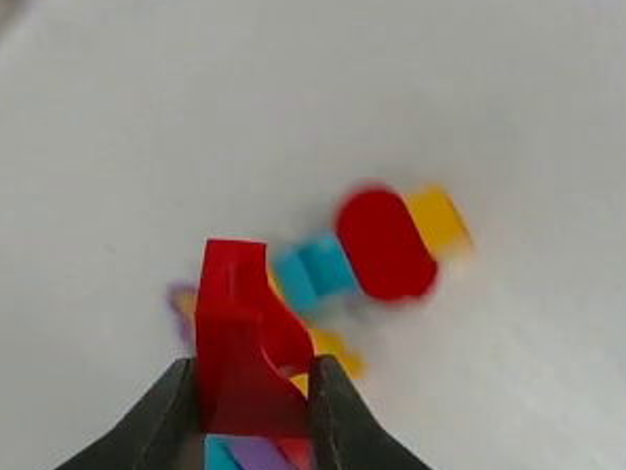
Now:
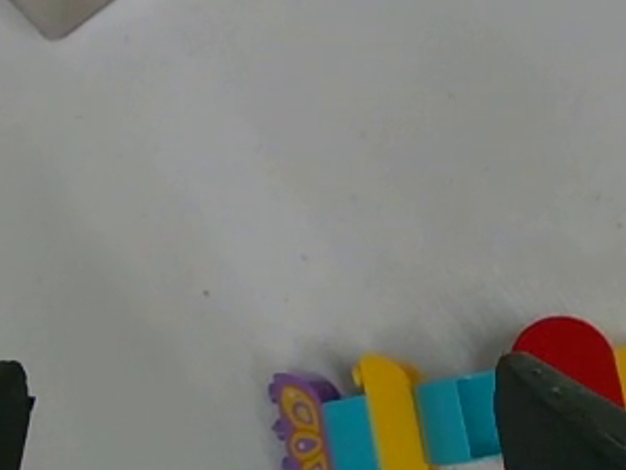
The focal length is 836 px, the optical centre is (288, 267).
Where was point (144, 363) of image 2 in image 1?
[71, 311]
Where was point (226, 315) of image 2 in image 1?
[127, 259]
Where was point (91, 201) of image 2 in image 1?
[5, 198]
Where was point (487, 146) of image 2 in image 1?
[299, 88]
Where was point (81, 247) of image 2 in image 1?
[4, 235]
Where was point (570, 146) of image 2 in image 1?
[360, 75]
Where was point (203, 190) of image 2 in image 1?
[91, 170]
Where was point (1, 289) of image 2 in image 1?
out of view
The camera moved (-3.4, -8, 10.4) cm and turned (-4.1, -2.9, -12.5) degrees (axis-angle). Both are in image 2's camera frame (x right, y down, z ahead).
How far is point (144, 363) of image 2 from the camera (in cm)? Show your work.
Same point in image 1: (71, 311)
Lens distortion: small
Corrected for the turn = (71, 311) rotated by (4.1, 2.9, 12.5) degrees = (117, 209)
Disparity in y = 209 − 363 = -154 px
Pixels from centre = 209 − 267 = -58 px
Depth = (focal length × move down − pixels from centre × move ahead) / disparity = (836 × (-8) − (-58) × 10.4) / (-154) = (-6688 − (-603.2)) / (-154) = -6084.8 / (-154) = 39.5 cm
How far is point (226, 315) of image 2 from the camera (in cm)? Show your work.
Same point in image 1: (127, 259)
Lens distortion: small
Corrected for the turn = (127, 259) rotated by (4.1, 2.9, 12.5) degrees = (182, 170)
Disparity in y = 170 − 315 = -145 px
Pixels from centre = 170 − 267 = -97 px
Depth = (focal length × move down − pixels from centre × move ahead) / disparity = (836 × (-8) − (-97) × 10.4) / (-145) = (-6688 − (-1008.8)) / (-145) = -5679.2 / (-145) = 39.2 cm
